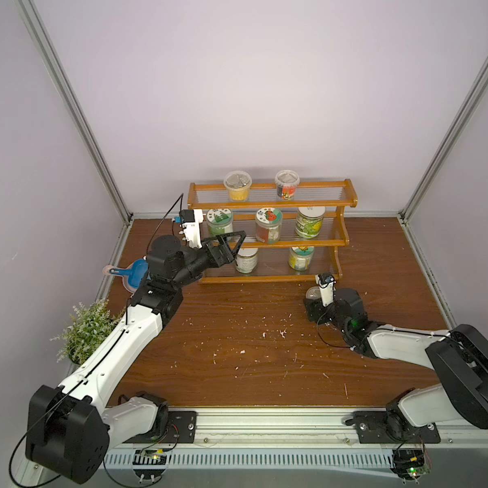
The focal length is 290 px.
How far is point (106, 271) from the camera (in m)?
1.03
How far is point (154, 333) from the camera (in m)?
0.55
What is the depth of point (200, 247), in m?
0.66
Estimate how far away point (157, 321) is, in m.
0.54
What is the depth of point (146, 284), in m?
0.61
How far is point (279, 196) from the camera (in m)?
0.88
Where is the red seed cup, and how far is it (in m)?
(286, 180), 0.841 m
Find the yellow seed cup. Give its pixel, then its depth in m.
(237, 182), 0.837 m
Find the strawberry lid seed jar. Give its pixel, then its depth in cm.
(269, 219), 88.8 cm
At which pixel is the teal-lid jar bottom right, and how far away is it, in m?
(300, 258), 0.994 m
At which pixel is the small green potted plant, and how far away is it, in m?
(87, 320), 0.757 m
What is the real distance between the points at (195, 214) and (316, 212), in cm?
39.4
